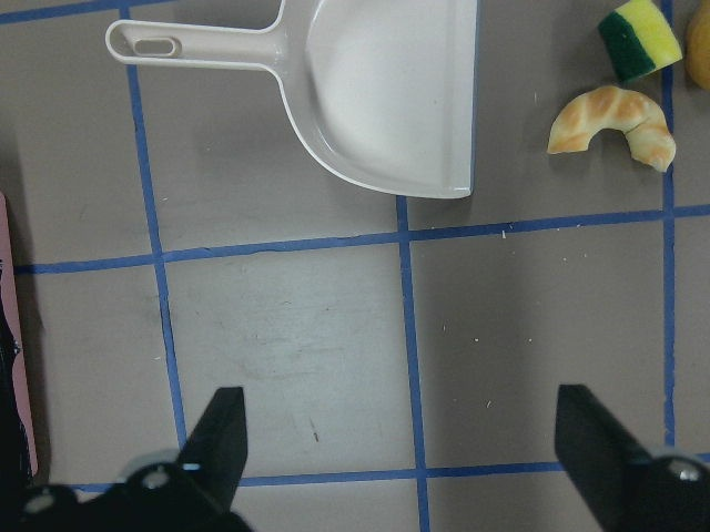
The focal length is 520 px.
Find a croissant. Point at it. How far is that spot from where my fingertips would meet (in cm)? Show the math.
Where the fingertips would meet: at (401, 390), depth: about 15.9 cm
Croissant: at (605, 108), depth: about 43.1 cm
Ahead = object depth - fingertip depth = 43.1 - 15.9 = 27.2 cm
Right of the fingertips: about 18.9 cm
Down from the fingertips: about -16.9 cm
Distance = sqrt(ahead^2 + right^2 + down^2) = sqrt(27.2^2 + 18.9^2 + (-16.9)^2) = 37.2 cm
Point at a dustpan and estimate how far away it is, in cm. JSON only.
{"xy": [373, 74], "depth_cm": 46.4}
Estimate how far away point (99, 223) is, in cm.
50.0
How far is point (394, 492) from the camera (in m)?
0.522
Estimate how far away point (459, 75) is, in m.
0.460
